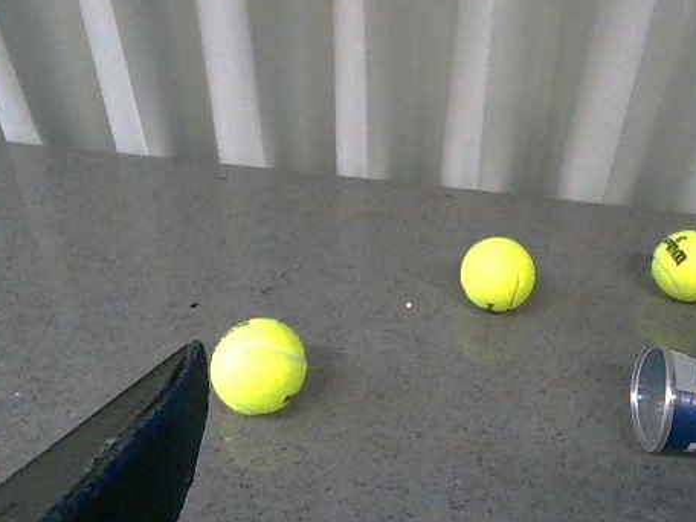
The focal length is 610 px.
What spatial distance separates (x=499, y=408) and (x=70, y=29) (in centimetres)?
67.6

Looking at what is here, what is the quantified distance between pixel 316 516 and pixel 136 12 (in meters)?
0.605

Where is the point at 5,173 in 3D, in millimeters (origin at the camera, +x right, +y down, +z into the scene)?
(-424, -110, 785)

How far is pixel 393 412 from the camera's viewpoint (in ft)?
1.490

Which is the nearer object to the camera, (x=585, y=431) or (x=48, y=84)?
(x=585, y=431)

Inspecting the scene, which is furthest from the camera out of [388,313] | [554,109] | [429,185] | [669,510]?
[429,185]

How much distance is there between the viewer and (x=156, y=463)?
8.5 cm

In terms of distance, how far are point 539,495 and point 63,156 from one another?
0.728 meters

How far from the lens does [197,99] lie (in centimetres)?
78.7

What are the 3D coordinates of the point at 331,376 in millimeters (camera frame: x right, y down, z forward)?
(-12, 91, 487)

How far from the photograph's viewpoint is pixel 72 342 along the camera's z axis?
0.519m

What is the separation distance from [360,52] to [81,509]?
0.666 meters

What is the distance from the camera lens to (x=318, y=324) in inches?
21.22

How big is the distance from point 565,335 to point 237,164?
485mm

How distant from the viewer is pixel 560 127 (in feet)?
2.263

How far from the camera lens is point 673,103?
648 millimetres

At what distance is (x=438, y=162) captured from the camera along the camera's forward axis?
0.746 metres

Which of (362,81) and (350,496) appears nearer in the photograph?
(350,496)

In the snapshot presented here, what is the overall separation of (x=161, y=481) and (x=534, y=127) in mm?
684

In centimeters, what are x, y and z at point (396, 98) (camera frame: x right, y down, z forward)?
(5.7, -19.1, 70.9)

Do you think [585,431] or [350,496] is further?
[585,431]

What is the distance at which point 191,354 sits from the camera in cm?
9.7

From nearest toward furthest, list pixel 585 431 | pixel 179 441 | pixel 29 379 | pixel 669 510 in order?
pixel 179 441, pixel 669 510, pixel 585 431, pixel 29 379
